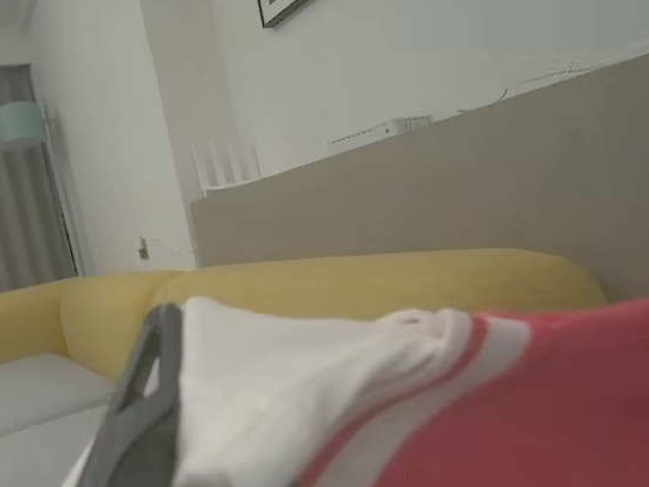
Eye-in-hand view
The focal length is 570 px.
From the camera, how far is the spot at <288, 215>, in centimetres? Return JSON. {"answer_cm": 148.3}
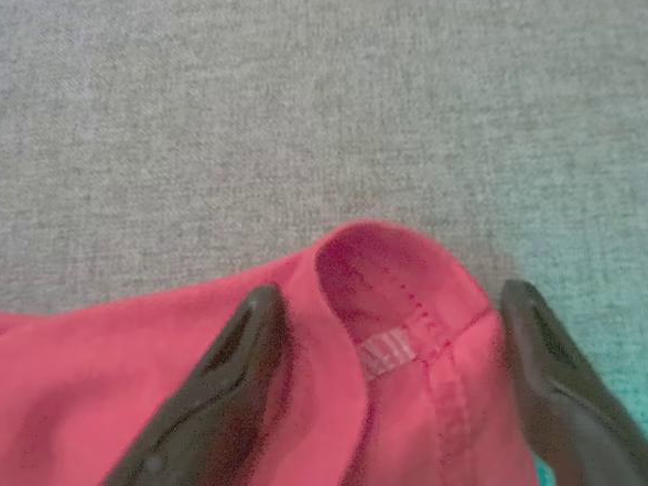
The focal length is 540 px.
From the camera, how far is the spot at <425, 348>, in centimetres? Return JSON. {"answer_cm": 9.5}
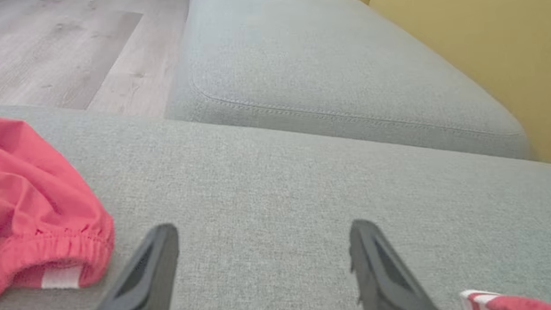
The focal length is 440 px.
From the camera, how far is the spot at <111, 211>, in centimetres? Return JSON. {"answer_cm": 27.6}
